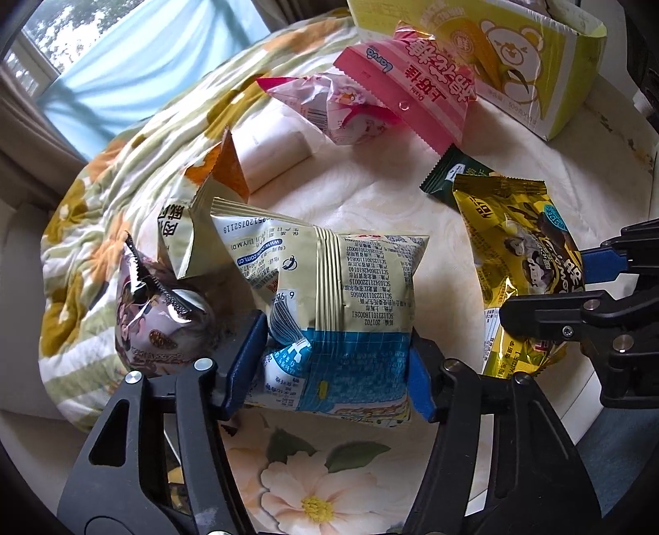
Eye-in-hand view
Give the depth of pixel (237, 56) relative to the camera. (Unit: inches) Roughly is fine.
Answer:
30 in
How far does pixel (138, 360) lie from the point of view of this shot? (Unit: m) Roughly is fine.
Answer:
0.10 m
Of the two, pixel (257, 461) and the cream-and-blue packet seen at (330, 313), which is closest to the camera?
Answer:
the cream-and-blue packet seen at (330, 313)
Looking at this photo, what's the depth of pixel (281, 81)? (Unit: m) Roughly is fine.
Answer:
0.18 m
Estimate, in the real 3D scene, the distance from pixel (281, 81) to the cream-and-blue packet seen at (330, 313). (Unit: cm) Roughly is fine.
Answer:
20 cm
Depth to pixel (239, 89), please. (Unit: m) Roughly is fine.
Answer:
0.63 m
